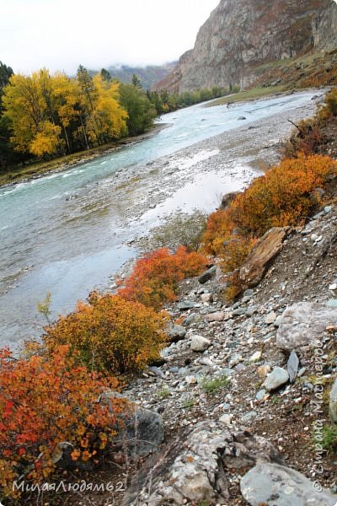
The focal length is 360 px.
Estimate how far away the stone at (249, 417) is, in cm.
587.5
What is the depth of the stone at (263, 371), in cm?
689.5
